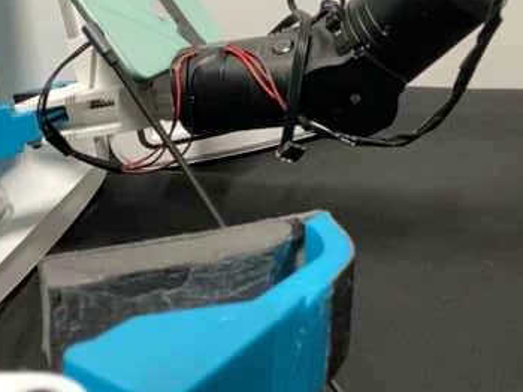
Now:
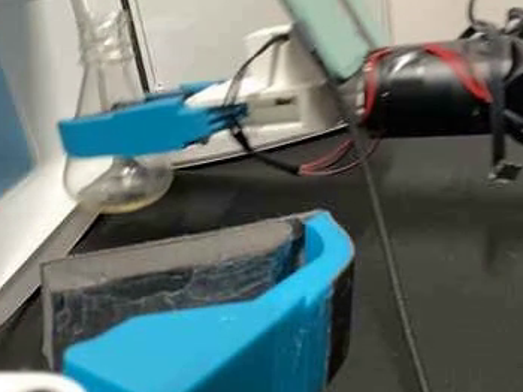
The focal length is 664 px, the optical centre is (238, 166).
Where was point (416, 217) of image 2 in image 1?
[397, 222]
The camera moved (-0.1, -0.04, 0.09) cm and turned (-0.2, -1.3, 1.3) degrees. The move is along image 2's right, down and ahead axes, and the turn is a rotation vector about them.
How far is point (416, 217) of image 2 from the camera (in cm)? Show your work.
Same point in image 1: (397, 222)
Lens distortion: small
With the camera's turn undone = (397, 222) rotated by (0.2, 1.3, -1.3) degrees = (414, 216)
Parallax in x = 414 − 416 = -2 px, too small to triangulate
Depth by eye ≈ 48.3 cm
